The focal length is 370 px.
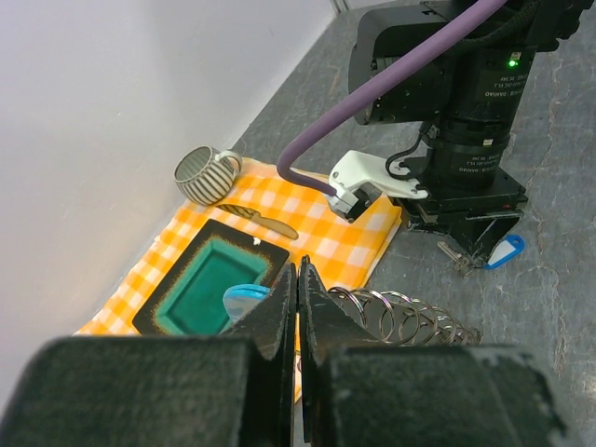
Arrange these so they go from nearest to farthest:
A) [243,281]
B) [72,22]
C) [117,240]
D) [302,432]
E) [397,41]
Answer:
[302,432], [397,41], [243,281], [72,22], [117,240]

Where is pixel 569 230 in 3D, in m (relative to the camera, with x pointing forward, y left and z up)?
(0.350, -0.258, -0.006)

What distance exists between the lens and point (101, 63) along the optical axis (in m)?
0.599

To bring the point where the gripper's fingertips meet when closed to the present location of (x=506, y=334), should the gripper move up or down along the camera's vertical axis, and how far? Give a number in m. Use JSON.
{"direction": "down", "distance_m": 0.081}

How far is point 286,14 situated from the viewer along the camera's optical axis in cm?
82.6

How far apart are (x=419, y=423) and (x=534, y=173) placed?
45.2cm

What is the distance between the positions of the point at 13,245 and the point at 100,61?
0.327 m

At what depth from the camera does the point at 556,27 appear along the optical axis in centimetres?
20.3

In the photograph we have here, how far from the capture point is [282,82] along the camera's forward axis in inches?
32.59

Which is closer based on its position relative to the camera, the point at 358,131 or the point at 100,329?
the point at 358,131

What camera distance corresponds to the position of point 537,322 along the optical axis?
32.0 cm

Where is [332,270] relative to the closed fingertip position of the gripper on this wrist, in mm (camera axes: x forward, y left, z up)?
(306, -38, -38)

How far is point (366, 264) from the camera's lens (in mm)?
429

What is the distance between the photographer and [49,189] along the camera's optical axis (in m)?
0.588

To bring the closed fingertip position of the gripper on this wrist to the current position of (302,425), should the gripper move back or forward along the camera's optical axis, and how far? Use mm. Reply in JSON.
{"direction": "back", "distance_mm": 85}

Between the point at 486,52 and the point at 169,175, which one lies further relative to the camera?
the point at 169,175

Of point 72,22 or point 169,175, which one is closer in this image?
point 72,22

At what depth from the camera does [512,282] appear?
1.145 ft

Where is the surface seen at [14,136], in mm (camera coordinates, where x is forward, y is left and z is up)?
(542, 434, 133)

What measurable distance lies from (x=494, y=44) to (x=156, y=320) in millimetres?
536

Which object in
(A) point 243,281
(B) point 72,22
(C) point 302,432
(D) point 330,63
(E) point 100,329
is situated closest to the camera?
(C) point 302,432

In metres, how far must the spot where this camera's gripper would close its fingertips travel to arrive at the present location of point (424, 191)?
0.171

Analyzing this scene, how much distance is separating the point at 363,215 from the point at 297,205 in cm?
11.8

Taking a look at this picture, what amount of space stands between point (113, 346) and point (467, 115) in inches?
10.26

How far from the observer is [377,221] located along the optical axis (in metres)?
0.459

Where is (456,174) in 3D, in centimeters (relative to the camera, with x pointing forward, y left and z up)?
(27.5, -11.6, 3.8)

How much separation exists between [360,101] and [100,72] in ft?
1.944
